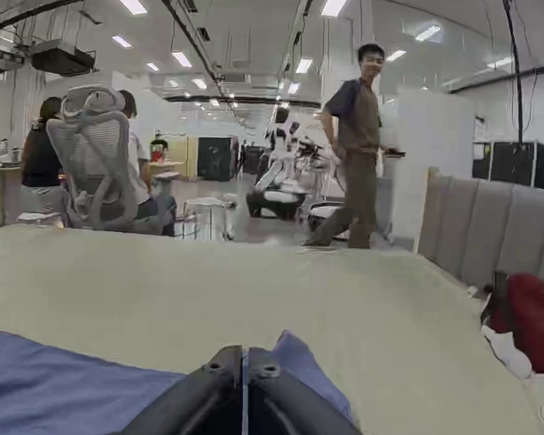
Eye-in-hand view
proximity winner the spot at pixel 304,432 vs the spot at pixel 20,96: the spot at pixel 304,432
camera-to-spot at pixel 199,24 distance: 252.6 inches
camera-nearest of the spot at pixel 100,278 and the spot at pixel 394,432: the spot at pixel 394,432
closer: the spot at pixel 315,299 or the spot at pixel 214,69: the spot at pixel 315,299
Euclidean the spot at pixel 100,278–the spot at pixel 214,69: 325.5 inches
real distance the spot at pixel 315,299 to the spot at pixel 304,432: 26.0 inches
